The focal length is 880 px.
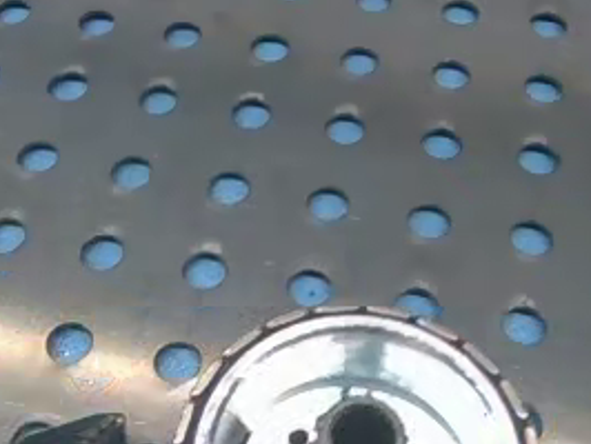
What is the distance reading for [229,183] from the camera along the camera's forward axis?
0.464 ft

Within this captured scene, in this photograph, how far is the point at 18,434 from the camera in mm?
114

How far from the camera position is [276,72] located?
6.18 inches

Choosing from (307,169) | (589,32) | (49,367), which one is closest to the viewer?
(49,367)

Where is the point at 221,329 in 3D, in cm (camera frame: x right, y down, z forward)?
(-1.1, 1.5, 12.5)

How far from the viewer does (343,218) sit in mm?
138

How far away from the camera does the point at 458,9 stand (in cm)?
17.1

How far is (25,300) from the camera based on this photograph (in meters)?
0.126

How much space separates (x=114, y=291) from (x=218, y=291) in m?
0.015

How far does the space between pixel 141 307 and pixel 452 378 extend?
0.049 m

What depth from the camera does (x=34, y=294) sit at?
127 mm

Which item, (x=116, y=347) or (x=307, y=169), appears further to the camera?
(x=307, y=169)

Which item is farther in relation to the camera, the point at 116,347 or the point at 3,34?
the point at 3,34

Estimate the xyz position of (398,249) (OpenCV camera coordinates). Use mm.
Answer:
(15, 4, 135)

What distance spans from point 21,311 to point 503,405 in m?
0.069

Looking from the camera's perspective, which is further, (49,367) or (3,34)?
(3,34)

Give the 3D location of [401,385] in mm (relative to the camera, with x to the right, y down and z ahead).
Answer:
(12, 18, 97)

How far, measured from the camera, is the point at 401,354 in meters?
0.098

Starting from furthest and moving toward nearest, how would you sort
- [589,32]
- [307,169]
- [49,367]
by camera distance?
[589,32] > [307,169] > [49,367]

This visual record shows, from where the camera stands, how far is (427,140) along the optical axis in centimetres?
14.9

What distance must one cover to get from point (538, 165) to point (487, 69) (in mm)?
23

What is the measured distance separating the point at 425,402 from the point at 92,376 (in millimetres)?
48
